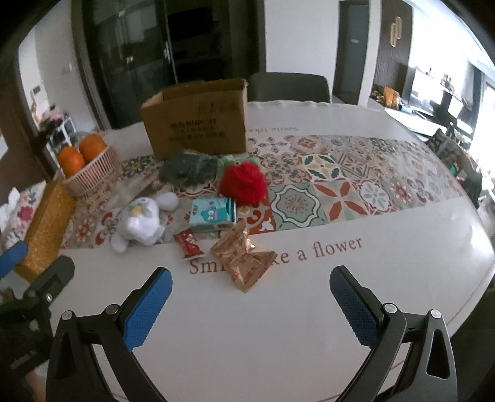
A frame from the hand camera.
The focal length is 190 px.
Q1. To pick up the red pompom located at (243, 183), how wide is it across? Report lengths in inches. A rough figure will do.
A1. 3 inches

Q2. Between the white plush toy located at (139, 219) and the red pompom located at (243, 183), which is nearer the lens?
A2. The white plush toy

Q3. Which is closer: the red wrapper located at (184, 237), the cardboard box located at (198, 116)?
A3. The red wrapper

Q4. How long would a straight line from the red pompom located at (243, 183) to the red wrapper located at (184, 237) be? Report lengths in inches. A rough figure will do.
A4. 5 inches

